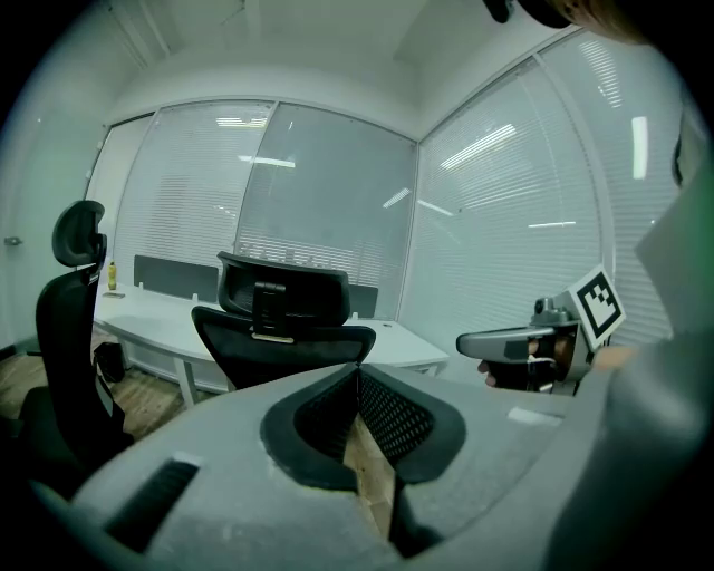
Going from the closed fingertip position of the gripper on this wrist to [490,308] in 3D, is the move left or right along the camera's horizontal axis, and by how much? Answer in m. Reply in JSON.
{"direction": "right", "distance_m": 0.592}

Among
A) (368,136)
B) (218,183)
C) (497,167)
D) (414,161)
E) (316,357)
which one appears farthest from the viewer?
(414,161)

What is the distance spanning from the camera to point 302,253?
1104 mm

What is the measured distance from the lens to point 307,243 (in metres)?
1.107

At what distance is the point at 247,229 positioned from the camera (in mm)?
979

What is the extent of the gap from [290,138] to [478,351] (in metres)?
1.553

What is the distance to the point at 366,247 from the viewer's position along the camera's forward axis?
1231 mm

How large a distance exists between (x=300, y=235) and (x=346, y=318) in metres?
0.850

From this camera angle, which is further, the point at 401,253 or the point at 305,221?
the point at 401,253

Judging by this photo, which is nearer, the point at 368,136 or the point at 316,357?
the point at 316,357

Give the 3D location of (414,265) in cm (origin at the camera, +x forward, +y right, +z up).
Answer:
(123.1, 42.8, 13.2)

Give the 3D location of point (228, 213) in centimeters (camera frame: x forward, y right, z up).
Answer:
(92.4, -87.1, 47.1)

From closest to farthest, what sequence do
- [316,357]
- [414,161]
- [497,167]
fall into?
[316,357] → [497,167] → [414,161]

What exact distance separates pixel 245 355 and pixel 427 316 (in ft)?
3.229

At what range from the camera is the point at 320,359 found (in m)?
0.449

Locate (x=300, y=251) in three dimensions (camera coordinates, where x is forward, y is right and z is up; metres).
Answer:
(1.099, -0.386, 0.217)

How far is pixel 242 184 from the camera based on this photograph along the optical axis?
926mm

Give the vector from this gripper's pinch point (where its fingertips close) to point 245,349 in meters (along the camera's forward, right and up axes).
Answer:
(0.288, -0.315, -0.130)

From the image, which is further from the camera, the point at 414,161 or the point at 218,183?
the point at 414,161

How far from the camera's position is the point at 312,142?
3.381 ft

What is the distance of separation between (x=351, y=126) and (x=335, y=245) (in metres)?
1.044

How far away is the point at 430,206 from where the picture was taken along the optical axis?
1.114 meters

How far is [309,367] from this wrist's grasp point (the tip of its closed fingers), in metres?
0.434

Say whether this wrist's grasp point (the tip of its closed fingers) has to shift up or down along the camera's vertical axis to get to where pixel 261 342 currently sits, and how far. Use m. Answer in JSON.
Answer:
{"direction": "down", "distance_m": 0.100}

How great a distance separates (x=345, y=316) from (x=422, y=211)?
1.134m

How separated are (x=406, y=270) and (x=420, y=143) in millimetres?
1219

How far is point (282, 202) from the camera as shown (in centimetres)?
102.9
